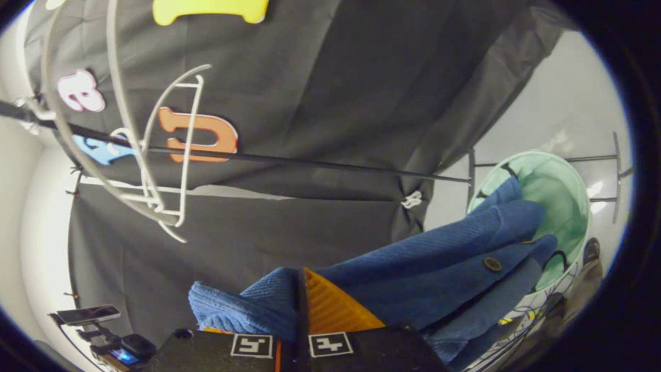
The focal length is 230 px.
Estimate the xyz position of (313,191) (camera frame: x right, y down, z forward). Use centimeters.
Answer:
(-8.4, 3.2, 113.4)

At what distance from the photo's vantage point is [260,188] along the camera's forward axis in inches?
38.89

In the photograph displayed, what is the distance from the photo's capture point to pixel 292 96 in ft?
2.082

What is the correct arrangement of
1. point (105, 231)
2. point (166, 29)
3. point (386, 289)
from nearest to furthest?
point (386, 289)
point (166, 29)
point (105, 231)

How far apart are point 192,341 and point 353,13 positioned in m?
0.674

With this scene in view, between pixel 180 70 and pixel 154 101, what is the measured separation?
154 millimetres

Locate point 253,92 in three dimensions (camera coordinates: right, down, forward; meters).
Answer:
(-0.211, -0.307, 0.576)

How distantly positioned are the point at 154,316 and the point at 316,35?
1.571 metres

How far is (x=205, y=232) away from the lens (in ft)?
3.065

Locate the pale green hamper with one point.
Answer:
(560, 189)

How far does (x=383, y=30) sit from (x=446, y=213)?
117.9cm

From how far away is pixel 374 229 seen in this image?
4.354 feet

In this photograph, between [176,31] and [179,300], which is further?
[179,300]

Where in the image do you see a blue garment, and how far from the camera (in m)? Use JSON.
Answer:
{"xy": [438, 267], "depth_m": 0.182}

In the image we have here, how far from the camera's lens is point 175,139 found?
628 millimetres

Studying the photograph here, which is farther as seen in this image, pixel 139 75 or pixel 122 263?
pixel 122 263

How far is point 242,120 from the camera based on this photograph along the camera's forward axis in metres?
0.662

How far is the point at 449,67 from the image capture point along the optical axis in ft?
2.119

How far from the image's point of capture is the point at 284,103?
2.130 ft
